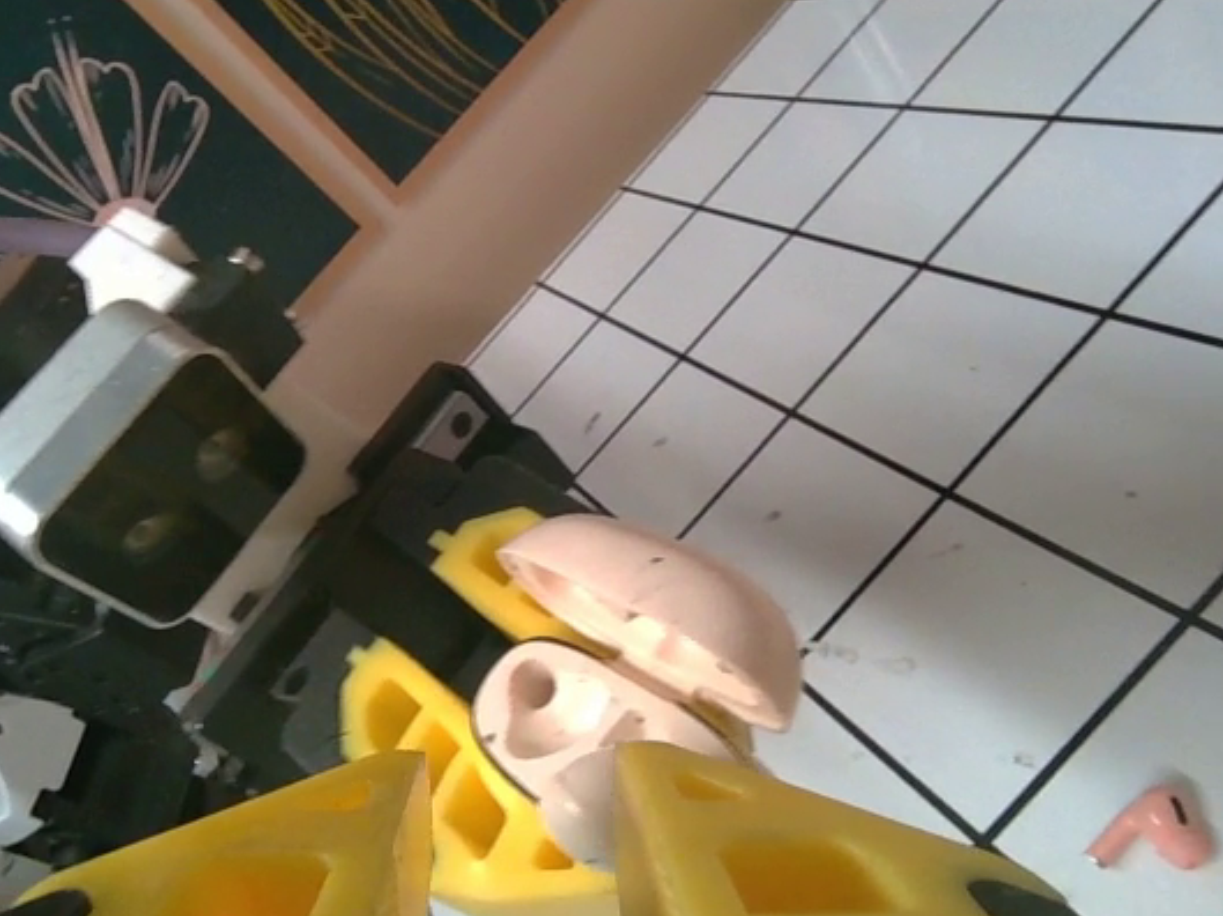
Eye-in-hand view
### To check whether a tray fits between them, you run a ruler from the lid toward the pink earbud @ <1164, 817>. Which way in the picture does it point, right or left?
Right

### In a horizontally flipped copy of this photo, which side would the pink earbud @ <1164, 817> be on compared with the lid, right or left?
Left

